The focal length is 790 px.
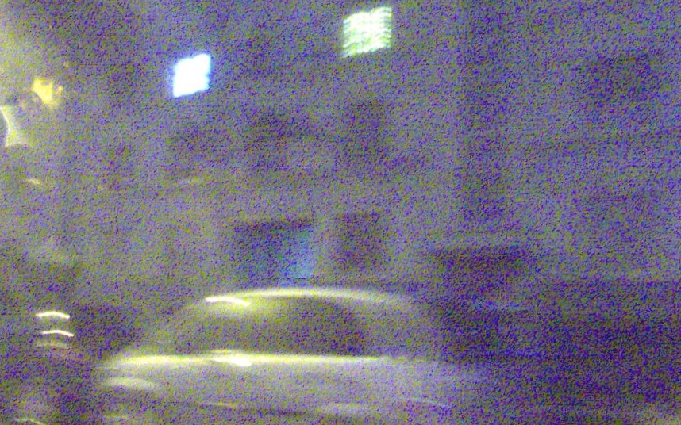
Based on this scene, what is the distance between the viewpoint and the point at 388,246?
70.1 feet

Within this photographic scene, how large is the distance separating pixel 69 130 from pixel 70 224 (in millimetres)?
3738

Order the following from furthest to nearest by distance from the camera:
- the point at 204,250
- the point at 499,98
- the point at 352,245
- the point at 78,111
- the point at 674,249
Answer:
1. the point at 78,111
2. the point at 204,250
3. the point at 352,245
4. the point at 499,98
5. the point at 674,249

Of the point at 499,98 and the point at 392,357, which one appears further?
the point at 499,98

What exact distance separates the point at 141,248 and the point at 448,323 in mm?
22984

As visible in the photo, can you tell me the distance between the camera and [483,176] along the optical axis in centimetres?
2323

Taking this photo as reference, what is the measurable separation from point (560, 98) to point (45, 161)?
20.9 metres

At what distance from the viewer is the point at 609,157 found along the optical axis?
18.2 metres

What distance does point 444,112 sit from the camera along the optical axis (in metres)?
21.0

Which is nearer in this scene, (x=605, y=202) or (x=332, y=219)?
(x=605, y=202)

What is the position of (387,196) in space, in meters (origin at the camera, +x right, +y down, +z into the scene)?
(1.23, -0.41, 21.51)

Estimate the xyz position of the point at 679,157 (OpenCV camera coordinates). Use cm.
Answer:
(700, -107, 1740)

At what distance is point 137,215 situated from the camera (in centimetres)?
2747

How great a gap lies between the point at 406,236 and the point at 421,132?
2.69 metres

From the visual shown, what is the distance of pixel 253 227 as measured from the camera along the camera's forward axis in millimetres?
24693

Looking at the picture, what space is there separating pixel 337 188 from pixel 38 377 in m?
14.7

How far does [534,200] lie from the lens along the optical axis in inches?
756

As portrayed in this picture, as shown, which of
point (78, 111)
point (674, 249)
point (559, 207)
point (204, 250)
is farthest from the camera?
point (78, 111)

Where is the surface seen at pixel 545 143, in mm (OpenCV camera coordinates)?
(4684, -1521, 19084)

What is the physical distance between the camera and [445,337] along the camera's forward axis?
5428 millimetres

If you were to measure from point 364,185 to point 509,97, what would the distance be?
14.4 ft

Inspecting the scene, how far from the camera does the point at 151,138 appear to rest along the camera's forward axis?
27391 millimetres

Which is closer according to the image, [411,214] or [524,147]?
[524,147]
